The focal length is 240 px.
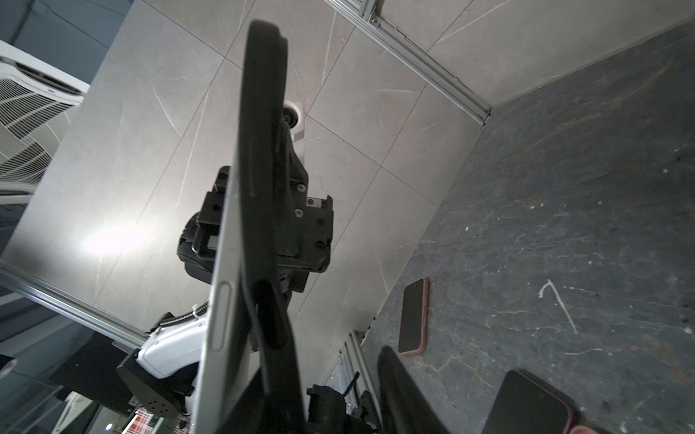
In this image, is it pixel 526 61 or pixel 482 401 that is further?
pixel 526 61

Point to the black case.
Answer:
(263, 150)

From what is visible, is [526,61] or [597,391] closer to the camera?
[597,391]

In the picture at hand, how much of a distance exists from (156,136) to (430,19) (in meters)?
0.74

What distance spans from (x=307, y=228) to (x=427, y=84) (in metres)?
0.71

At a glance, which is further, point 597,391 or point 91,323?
point 91,323

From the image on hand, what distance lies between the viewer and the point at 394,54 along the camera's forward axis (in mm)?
693

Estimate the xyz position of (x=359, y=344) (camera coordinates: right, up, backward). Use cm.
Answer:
(7.6, -33.2, -67.7)

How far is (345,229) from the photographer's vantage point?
0.72 m

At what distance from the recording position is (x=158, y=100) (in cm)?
63.6

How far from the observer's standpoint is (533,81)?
550 mm

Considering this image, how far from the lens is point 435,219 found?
642 mm

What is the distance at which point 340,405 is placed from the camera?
1.409 ft

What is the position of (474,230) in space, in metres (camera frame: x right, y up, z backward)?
(0.285, -0.024, -0.489)

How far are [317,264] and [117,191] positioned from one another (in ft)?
2.39

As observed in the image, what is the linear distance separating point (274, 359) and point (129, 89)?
832mm

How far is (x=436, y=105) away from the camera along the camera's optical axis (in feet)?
2.37

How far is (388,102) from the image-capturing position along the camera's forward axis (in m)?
0.71

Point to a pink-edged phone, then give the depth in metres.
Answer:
(412, 315), 0.513 metres
